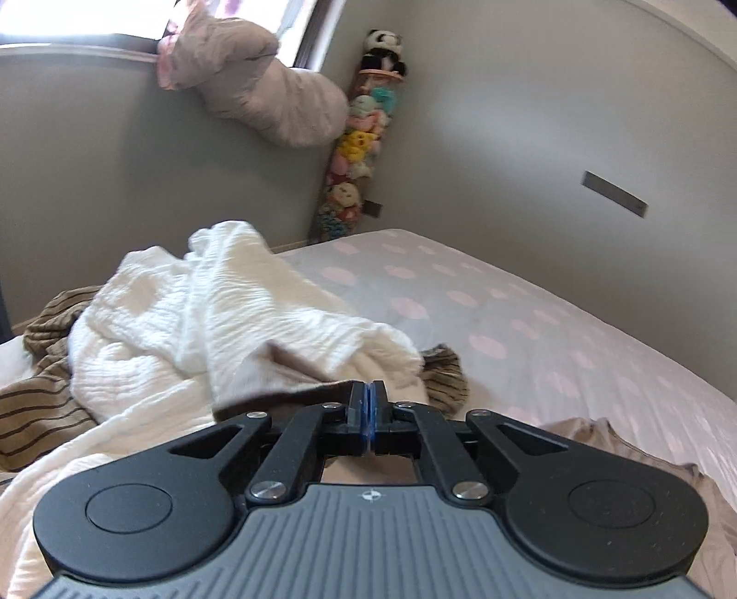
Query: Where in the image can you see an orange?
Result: I'd need a view that shows the orange, and this one doesn't.
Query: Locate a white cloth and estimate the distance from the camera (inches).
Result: [221, 314], 9 in
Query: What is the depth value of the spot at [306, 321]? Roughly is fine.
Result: Measured from the camera, the spot at [306, 321] is 11 in away.
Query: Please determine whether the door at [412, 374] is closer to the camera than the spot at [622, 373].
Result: The camera can't see the door from here.
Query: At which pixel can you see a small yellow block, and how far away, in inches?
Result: I don't see the small yellow block anywhere in the frame.
